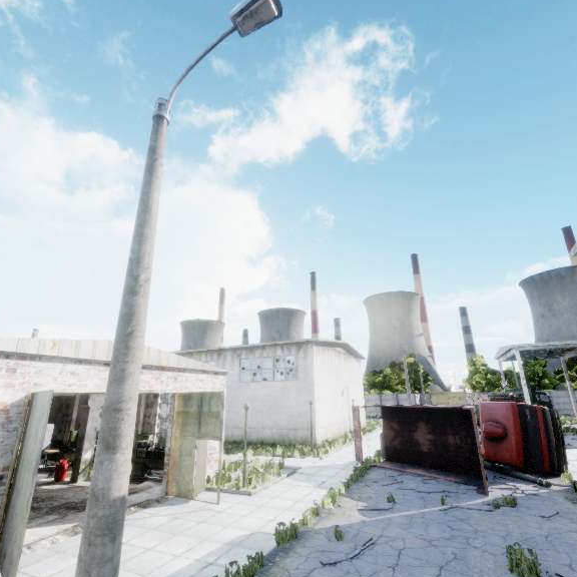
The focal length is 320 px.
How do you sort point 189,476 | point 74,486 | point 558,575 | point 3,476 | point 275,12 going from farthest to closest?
point 74,486 → point 189,476 → point 3,476 → point 558,575 → point 275,12

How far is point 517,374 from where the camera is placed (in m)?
57.0

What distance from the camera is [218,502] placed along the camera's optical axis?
11.3 meters

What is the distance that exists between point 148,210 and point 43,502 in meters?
13.6

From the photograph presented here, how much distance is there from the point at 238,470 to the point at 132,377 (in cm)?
1535

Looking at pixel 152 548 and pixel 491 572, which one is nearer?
pixel 491 572

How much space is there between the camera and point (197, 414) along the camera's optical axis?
12898mm

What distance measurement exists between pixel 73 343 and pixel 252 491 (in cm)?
879

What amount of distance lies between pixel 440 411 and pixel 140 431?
1631 cm

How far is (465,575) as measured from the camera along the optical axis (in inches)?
264

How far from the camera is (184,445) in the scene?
1281cm

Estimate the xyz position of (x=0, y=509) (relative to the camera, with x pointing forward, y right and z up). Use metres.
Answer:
(8.16, -7.25, -5.59)

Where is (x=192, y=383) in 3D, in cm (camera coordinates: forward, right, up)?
(1486, -441, -442)

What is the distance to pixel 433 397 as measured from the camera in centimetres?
5721

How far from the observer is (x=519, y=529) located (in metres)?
8.88

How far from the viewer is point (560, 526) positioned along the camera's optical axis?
29.5ft

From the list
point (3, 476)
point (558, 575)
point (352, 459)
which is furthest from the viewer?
point (352, 459)

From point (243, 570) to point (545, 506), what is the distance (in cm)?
1034

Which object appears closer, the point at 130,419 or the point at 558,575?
the point at 130,419

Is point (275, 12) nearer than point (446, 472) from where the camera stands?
Yes

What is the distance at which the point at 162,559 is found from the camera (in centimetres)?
780

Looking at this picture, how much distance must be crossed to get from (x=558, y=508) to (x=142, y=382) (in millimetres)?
15258

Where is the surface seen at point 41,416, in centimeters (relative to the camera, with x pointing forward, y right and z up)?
(757, -576, -301)
